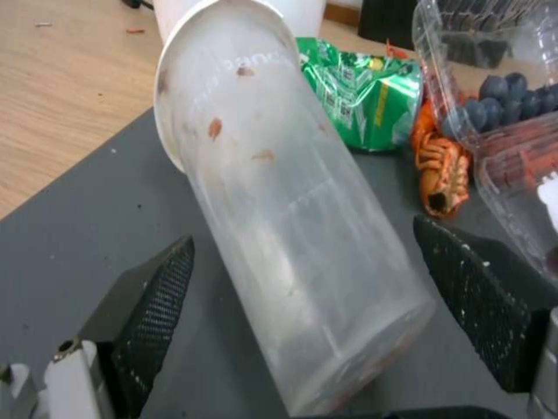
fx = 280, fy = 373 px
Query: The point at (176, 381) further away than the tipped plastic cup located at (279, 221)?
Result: yep
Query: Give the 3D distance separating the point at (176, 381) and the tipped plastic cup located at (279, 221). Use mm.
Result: 69
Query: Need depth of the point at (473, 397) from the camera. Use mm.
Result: 124
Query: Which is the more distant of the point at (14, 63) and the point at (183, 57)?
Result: point at (14, 63)
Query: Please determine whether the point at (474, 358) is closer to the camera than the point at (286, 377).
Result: nope
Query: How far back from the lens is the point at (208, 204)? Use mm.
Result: 120
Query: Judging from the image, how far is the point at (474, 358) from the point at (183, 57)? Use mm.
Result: 179
